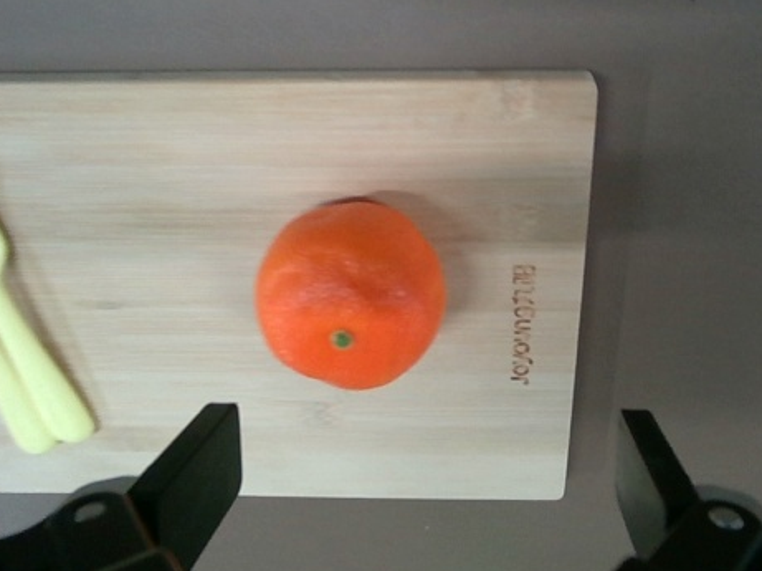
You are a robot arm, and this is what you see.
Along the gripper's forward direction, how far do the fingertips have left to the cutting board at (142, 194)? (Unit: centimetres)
11.5 centimetres
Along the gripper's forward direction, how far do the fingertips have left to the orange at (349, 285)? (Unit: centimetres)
6.7 centimetres
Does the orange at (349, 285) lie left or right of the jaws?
left
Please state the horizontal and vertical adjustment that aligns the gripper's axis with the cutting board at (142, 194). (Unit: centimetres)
13.0 centimetres left, 5.6 centimetres up
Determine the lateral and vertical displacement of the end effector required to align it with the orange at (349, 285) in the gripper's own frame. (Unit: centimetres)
3.3 centimetres left, 2.7 centimetres up
